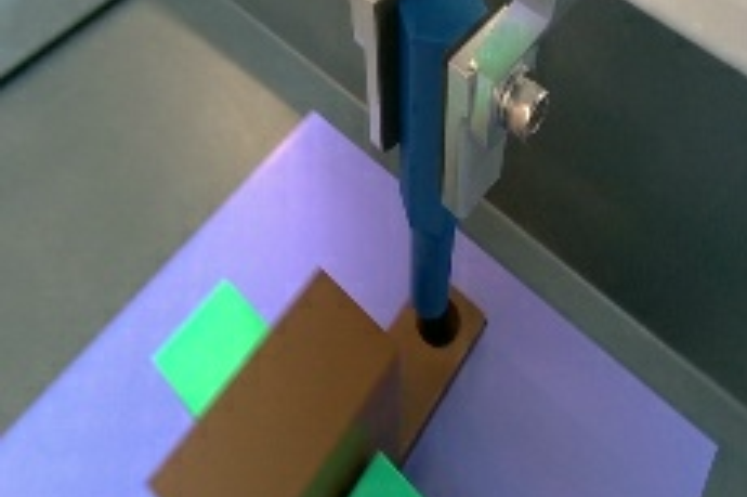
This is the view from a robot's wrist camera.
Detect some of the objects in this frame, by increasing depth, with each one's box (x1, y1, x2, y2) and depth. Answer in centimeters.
1. green block: [153, 279, 270, 416]; 16.0 cm
2. brown block: [390, 289, 487, 461]; 20.9 cm

